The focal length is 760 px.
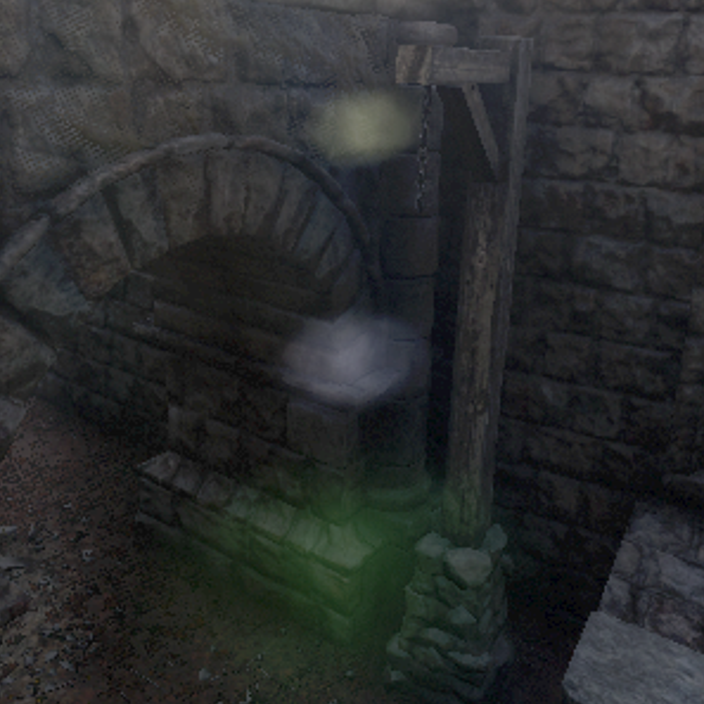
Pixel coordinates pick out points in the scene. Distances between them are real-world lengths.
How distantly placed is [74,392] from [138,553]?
2.89m

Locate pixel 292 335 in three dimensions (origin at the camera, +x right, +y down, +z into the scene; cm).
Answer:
(-45, -16, 590)

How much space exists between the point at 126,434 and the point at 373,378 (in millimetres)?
4347

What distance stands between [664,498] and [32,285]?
507 centimetres

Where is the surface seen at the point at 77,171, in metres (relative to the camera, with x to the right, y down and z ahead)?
(-1.28, -0.85, 3.45)

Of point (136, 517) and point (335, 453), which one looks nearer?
point (335, 453)

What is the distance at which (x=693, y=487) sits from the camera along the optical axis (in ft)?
20.1

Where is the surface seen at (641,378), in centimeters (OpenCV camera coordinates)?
(227, 17, 603)

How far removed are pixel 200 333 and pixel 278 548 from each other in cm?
190

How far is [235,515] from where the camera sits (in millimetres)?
6838

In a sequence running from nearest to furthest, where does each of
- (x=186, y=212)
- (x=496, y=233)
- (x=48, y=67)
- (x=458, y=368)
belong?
(x=48, y=67) → (x=186, y=212) → (x=496, y=233) → (x=458, y=368)

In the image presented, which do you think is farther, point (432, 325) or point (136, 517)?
point (136, 517)

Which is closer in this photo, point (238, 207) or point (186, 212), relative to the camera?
point (186, 212)

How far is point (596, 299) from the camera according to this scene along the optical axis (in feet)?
19.6

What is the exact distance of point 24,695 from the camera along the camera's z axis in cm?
582

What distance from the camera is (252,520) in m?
6.76

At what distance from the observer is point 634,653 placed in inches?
184

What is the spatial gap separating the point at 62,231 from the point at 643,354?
14.5ft

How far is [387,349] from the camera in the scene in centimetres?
617

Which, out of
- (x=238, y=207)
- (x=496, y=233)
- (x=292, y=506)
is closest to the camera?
(x=238, y=207)

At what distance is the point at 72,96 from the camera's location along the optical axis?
10.9 feet

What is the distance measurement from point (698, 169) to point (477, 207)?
67.4 inches

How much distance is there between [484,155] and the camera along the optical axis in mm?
4536
